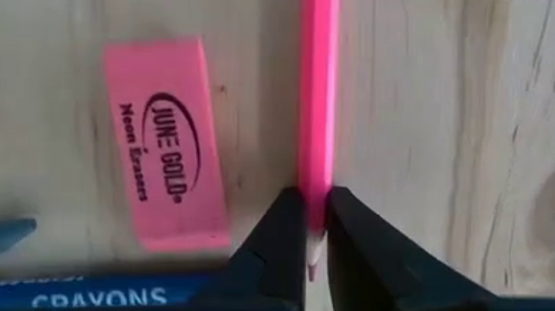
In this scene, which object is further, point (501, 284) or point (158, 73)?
point (501, 284)

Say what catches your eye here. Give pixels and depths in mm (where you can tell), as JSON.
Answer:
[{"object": "blue crayon", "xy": [81, 297]}, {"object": "pink eraser", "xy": [167, 142], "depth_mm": 101}, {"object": "long pink pencil", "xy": [319, 30], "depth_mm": 96}]

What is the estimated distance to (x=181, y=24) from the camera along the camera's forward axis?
0.317ft

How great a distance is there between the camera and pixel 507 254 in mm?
117

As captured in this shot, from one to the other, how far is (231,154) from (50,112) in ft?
0.134

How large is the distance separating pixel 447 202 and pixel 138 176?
7.3 centimetres

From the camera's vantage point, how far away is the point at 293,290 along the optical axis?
64 mm

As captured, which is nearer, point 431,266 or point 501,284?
point 431,266

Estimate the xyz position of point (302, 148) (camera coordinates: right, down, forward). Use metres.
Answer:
(0.006, -0.002, 0.104)

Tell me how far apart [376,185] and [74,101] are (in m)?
0.071

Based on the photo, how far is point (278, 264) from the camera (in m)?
0.070

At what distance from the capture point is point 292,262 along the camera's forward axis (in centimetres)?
7.1

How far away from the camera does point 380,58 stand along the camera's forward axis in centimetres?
10.1

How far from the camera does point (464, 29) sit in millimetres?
100

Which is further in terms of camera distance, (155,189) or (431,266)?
(155,189)

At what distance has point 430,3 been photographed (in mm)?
98

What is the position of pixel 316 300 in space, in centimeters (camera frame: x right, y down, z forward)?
(1.0, 3.6, 11.8)

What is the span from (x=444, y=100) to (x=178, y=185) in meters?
0.063
